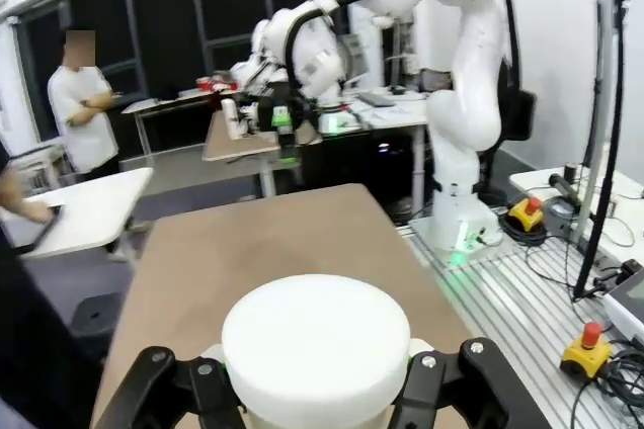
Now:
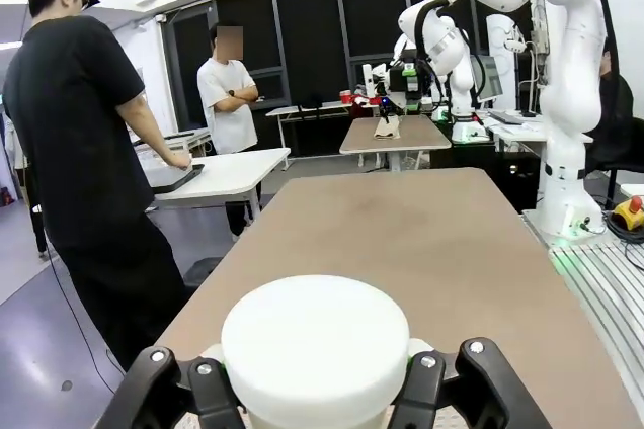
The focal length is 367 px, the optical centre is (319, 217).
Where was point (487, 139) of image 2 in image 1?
[358, 127]
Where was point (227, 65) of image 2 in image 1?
[78, 72]
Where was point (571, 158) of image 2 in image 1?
[464, 173]
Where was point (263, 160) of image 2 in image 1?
[126, 188]
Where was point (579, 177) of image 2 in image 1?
[473, 191]
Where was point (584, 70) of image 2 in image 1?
[482, 83]
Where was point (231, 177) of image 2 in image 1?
[95, 218]
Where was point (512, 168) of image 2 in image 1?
[383, 146]
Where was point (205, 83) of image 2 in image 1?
[57, 96]
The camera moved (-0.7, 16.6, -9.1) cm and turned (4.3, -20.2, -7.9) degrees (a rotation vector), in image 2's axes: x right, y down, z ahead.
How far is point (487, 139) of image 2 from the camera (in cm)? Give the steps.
Same point in image 1: (358, 127)
Lens distortion: too large to triangulate
Depth by eye ≈ 184.5 cm
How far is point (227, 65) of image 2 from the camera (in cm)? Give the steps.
Same point in image 1: (78, 72)
Lens distortion: too large to triangulate
Depth by eye ≈ 234.3 cm
